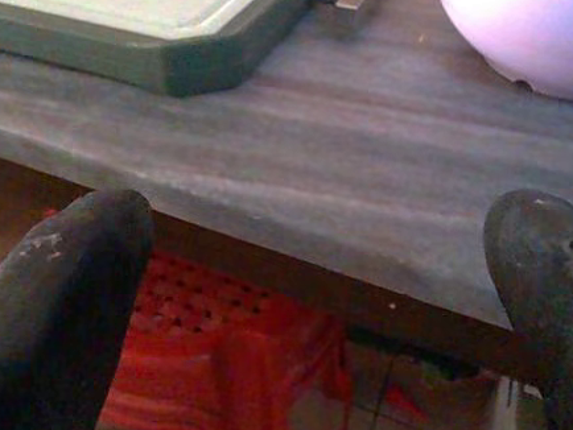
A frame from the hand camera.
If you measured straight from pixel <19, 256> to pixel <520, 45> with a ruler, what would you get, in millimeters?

191

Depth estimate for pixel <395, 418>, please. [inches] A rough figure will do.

33

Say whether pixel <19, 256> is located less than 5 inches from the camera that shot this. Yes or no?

Yes.

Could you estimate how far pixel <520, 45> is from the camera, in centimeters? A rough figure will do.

20

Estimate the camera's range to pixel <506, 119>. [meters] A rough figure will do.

0.21

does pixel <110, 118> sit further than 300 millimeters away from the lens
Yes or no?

No.

